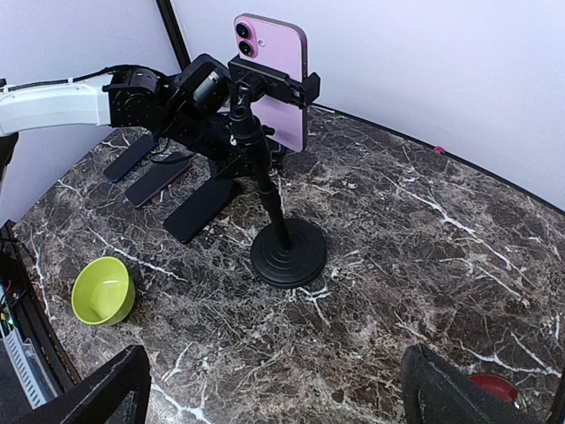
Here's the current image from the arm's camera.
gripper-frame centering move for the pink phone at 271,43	left: 3mm and up: 116mm
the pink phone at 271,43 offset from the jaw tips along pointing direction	194mm
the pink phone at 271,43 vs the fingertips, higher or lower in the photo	higher
